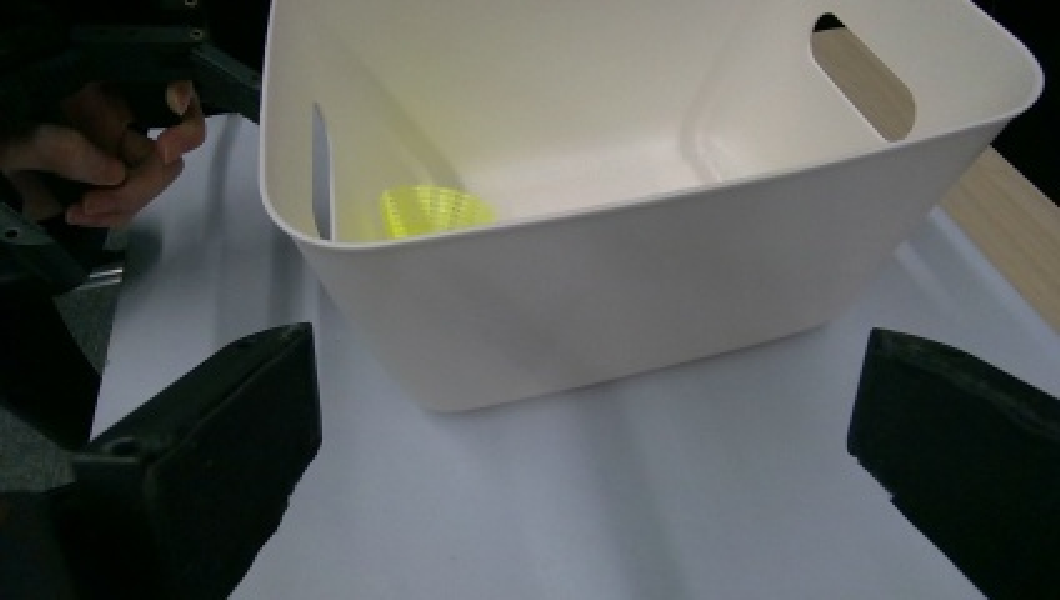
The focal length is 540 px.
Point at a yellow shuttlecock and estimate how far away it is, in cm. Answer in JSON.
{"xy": [426, 208], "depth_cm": 27.3}
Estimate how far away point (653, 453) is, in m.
0.259
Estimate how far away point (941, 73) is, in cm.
21.2
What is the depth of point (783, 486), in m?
0.248
